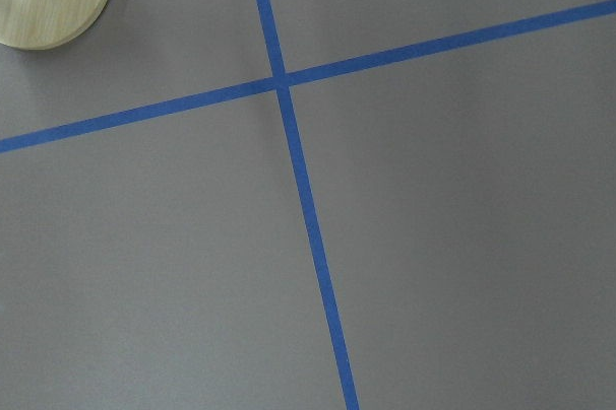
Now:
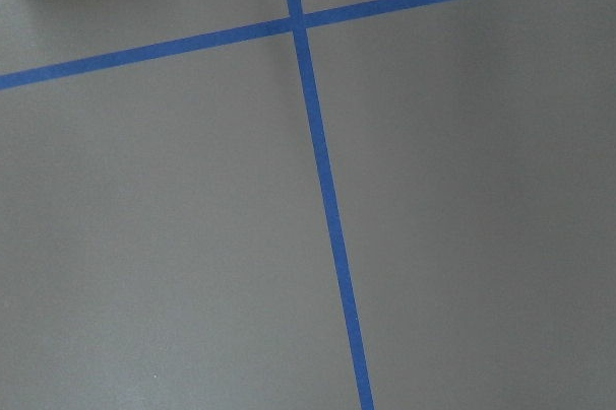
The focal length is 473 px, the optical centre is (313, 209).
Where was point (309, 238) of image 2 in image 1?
[299, 285]
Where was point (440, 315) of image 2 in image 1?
[429, 354]
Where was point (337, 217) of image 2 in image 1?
[326, 264]
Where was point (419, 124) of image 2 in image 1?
[400, 173]
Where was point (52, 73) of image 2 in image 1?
[50, 136]
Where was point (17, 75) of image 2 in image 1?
[17, 139]
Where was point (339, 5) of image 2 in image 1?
[319, 64]
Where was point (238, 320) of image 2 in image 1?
[233, 365]
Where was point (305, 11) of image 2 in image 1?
[287, 71]
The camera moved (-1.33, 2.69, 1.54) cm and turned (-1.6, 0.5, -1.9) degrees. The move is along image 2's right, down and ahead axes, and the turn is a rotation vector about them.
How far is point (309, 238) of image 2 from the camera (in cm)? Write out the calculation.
Same point in image 1: (299, 285)
Lens distortion: small
Corrected for the turn = (299, 285) rotated by (1.6, -0.5, 1.9) degrees = (293, 271)
Disparity in y = 271 - 238 = 33 px
Pixels from centre = 271 - 209 = 62 px
Depth = (focal length × move down - pixels from centre × move ahead) / disparity = (473 × 2.69 - 62 × 1.54) / 33 = (1272.37 - 95.48) / 33 = 1176.89 / 33 = 35.7 cm
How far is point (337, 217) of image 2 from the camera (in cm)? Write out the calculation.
Same point in image 1: (326, 264)
Lens distortion: small
Corrected for the turn = (326, 264) rotated by (1.6, -0.5, 1.9) degrees = (320, 251)
Disparity in y = 251 - 217 = 34 px
Pixels from centre = 251 - 209 = 42 px
Depth = (focal length × move down - pixels from centre × move ahead) / disparity = (473 × 2.69 - 42 × 1.54) / 34 = (1272.37 - 64.68) / 34 = 1207.69 / 34 = 35.5 cm
